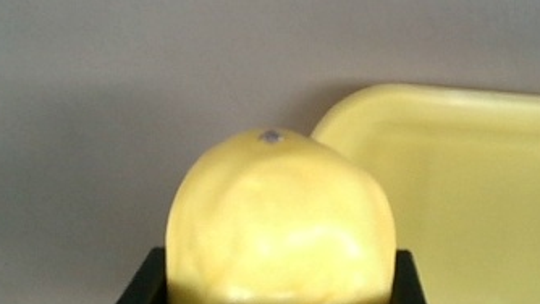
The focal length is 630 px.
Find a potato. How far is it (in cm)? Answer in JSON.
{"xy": [278, 277], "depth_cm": 12.9}
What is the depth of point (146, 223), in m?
0.27
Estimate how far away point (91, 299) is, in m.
0.27
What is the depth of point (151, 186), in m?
0.27
